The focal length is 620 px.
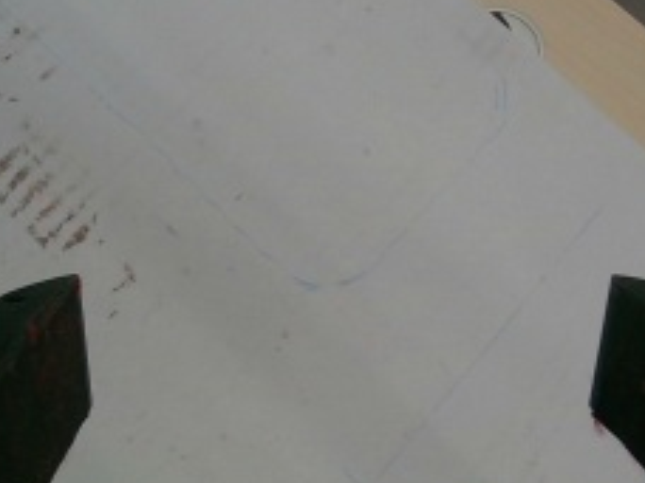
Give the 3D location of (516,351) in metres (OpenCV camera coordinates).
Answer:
(0.103, 0.059, 0.334)

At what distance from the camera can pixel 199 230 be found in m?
0.326

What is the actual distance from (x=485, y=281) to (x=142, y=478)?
20.6cm

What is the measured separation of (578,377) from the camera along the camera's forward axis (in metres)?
0.335

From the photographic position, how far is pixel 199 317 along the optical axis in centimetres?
31.3

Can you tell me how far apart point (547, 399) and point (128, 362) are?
21.8 centimetres

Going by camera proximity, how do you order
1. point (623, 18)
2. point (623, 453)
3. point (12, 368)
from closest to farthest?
1. point (12, 368)
2. point (623, 453)
3. point (623, 18)

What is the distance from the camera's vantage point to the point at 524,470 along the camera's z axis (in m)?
0.315

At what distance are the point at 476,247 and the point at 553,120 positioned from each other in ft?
0.320

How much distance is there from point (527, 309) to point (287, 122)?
0.169 m

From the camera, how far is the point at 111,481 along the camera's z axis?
28.2 centimetres

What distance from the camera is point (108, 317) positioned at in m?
0.305

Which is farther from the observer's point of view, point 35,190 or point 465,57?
point 465,57

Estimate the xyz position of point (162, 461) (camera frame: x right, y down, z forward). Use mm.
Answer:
(-78, 107, 289)

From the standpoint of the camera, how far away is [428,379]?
1.056 feet

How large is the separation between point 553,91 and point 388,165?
0.383 feet

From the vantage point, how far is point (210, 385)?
0.996 feet

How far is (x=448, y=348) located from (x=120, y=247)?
0.181 m

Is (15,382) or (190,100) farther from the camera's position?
(190,100)

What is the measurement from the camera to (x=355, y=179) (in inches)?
13.72

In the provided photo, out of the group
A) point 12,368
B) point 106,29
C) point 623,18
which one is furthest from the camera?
point 623,18

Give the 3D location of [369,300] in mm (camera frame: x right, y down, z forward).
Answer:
(24, 32, 329)

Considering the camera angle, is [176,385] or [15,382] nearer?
[15,382]
